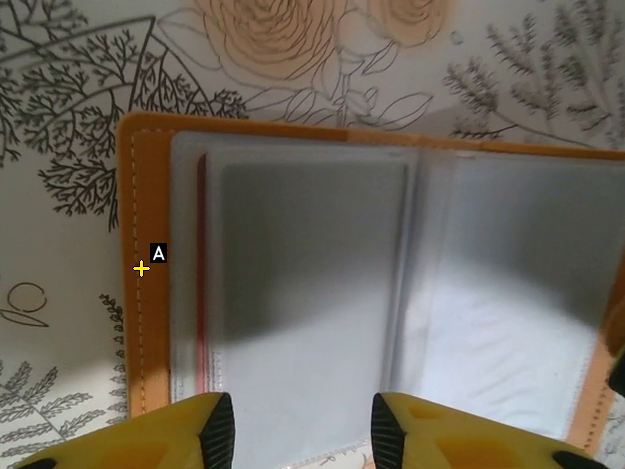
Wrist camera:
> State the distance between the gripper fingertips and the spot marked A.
49 mm.
